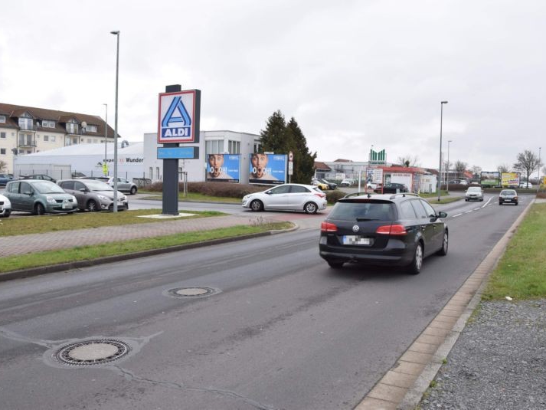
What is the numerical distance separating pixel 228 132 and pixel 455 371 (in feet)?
183

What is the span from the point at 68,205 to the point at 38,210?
1.15m

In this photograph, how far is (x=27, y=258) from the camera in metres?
10.4

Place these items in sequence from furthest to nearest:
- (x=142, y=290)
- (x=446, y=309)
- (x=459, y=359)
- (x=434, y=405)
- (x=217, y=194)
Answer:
(x=217, y=194), (x=142, y=290), (x=446, y=309), (x=459, y=359), (x=434, y=405)

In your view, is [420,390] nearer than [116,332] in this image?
Yes

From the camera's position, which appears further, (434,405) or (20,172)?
(20,172)

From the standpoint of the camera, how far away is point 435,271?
33.5ft

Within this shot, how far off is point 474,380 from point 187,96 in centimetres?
1916

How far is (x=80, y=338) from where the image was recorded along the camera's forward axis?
5727mm

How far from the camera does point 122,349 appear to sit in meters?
5.36

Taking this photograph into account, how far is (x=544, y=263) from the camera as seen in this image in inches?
396

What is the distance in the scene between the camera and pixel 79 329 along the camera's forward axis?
6.09 metres

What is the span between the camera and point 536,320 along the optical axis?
6.17m

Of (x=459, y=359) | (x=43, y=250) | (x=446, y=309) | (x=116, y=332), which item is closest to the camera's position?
(x=459, y=359)

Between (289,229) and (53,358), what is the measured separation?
13637 mm

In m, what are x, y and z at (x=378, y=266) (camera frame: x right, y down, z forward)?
(2.18, 1.26, 10.55)

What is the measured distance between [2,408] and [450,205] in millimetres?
43164

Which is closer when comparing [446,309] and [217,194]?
[446,309]

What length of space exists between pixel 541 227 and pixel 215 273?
549 inches

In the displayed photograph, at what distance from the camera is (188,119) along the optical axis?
856 inches

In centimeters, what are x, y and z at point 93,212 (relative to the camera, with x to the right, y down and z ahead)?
(-778, 33, 2253)

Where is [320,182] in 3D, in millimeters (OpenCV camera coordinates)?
(6870, -3325, 74235)

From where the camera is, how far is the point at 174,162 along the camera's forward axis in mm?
22338
